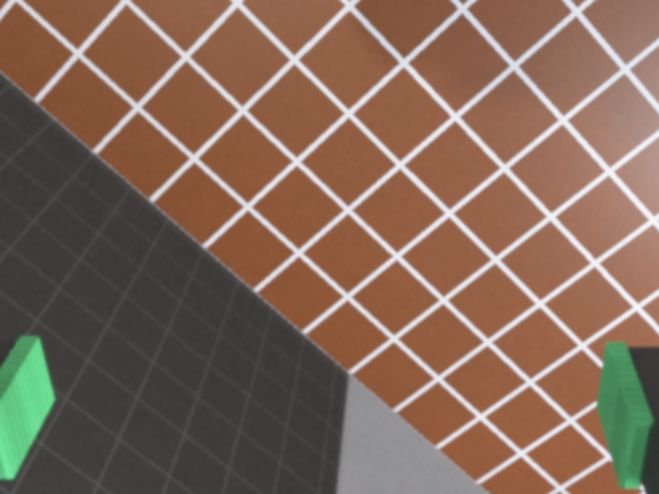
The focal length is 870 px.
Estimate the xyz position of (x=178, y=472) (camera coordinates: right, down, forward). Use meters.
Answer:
(-0.095, 0.142, 0.557)

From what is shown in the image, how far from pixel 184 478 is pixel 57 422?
0.303 ft

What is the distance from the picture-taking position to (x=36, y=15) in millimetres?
287

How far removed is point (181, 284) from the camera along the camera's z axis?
69.7 centimetres

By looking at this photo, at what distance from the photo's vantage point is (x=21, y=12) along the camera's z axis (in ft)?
0.940

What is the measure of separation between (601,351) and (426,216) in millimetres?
88

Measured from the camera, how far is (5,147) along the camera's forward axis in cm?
64.2

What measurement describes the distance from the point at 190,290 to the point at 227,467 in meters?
0.161

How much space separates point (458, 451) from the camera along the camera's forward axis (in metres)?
0.356

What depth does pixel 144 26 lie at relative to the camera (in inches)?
11.23

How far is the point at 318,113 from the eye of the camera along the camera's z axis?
294 millimetres

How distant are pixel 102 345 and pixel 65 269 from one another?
6.2 cm

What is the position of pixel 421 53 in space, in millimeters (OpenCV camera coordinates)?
(30, -63, 282)

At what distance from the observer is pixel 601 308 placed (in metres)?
0.319

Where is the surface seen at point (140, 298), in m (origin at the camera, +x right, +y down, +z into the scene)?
(-0.137, 0.038, 0.646)

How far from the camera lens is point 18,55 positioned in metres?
0.293
